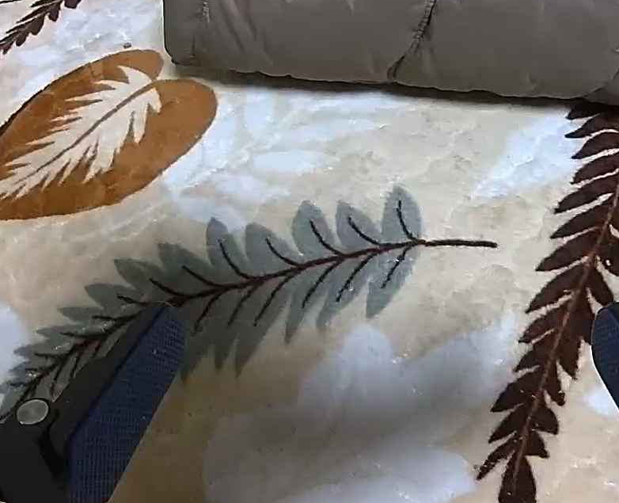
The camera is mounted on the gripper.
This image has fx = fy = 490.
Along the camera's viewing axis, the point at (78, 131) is 24.7cm out.
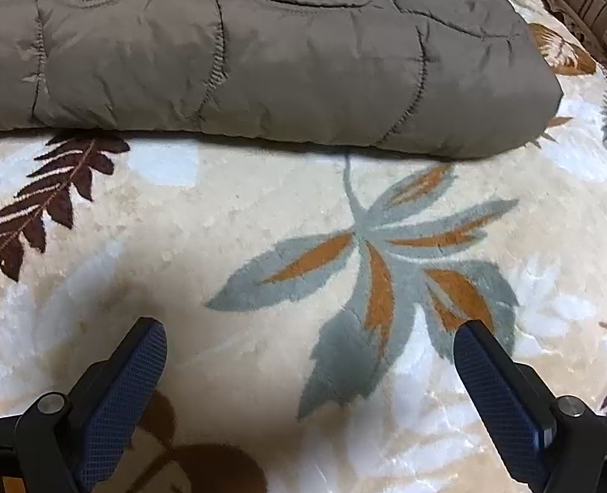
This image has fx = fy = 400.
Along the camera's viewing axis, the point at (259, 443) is 15.1cm out.
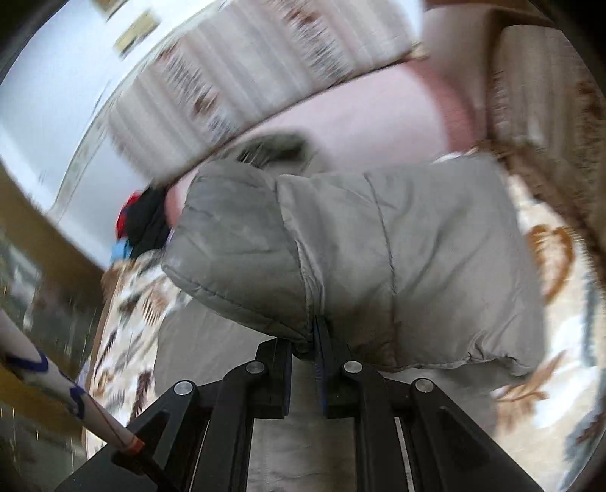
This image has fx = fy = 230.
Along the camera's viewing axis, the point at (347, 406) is 6.2cm out.
